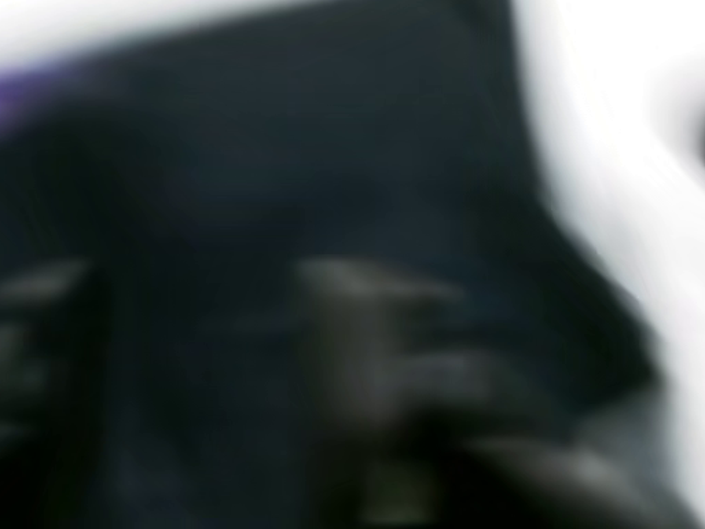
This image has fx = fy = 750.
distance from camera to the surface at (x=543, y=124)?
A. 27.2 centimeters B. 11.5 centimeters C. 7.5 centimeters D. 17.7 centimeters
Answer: A. 27.2 centimeters
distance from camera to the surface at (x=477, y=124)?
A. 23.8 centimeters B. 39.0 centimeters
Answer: A. 23.8 centimeters
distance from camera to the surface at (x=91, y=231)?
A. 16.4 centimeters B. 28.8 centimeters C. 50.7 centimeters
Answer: A. 16.4 centimeters
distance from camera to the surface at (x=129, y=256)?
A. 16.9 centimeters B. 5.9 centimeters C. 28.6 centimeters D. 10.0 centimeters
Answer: A. 16.9 centimeters
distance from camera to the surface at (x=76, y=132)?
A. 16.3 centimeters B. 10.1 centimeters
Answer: A. 16.3 centimeters
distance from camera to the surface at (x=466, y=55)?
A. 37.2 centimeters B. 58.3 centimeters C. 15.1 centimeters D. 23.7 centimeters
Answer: D. 23.7 centimeters
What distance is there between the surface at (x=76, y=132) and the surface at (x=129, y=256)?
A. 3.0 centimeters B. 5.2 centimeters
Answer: A. 3.0 centimeters
